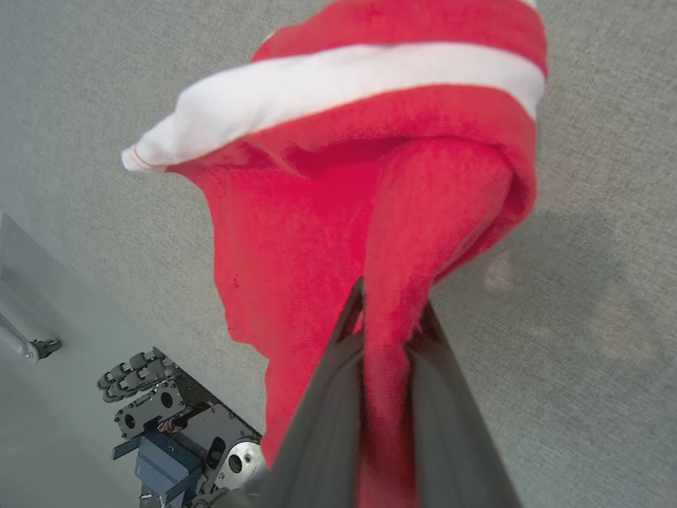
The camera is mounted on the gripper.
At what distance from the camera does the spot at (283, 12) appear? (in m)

0.182 m

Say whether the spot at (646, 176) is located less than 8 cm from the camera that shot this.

no

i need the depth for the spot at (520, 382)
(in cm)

15.5 cm

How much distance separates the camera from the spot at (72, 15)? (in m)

0.250 m

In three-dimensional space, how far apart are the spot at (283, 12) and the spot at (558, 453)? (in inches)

9.4 in

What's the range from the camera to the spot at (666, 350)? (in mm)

130 mm

